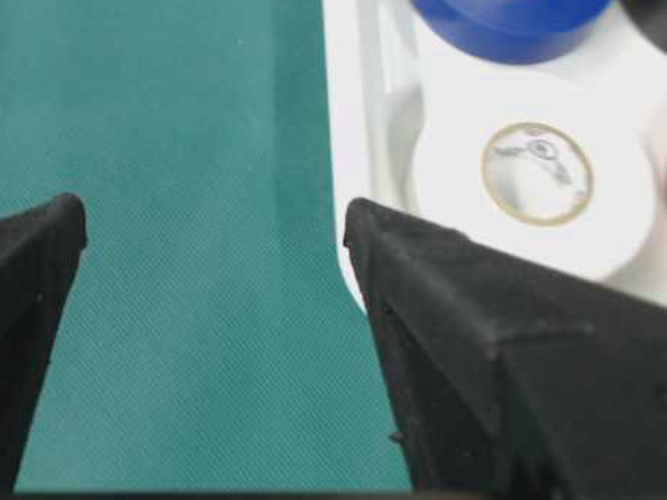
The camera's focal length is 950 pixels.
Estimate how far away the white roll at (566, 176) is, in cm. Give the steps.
Physical span ~ 7.6 cm
Endpoints: (425, 129), (655, 206)
Span in pixels = sqrt((655 - 425)**2 + (206 - 129)**2) = 243 px
Depth = focal length * physical span / span in pixels = 950 * 7.6 / 243 = 29.7 cm
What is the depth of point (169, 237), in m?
0.309
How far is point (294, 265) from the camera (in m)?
0.308
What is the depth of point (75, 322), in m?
0.294
